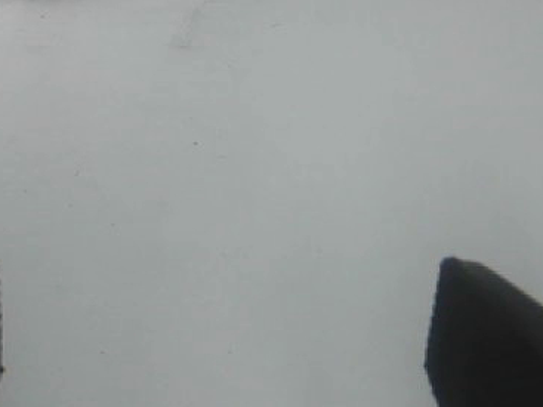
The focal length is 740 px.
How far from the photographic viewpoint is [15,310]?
0.38 meters

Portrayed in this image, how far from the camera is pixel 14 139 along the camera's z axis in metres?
0.44

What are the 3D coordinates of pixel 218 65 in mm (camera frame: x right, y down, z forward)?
(-35, -91, 483)

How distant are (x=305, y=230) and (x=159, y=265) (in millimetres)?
83

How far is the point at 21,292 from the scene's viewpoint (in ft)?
1.25

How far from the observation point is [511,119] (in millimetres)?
472

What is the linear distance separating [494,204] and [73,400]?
250 mm

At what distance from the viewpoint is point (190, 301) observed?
0.38m

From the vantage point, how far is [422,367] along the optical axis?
1.228ft

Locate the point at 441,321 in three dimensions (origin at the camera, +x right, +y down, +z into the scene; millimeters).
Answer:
(26, 18, 122)

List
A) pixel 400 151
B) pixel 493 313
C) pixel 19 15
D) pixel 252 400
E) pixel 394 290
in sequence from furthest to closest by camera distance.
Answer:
1. pixel 19 15
2. pixel 400 151
3. pixel 394 290
4. pixel 252 400
5. pixel 493 313

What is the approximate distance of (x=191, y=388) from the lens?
360mm

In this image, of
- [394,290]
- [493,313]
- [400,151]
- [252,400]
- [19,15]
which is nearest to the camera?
[493,313]

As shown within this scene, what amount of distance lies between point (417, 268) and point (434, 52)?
171 millimetres

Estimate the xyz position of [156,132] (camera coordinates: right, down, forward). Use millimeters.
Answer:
(-70, -43, 446)

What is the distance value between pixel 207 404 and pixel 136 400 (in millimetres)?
33

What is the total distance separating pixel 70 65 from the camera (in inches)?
18.64

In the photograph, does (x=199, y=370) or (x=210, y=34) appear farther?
(x=210, y=34)

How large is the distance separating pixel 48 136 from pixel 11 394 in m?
0.16

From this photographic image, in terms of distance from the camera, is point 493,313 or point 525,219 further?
point 525,219

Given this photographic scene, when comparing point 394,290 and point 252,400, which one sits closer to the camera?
point 252,400

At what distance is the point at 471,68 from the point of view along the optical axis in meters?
0.50

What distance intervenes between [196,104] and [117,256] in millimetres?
117
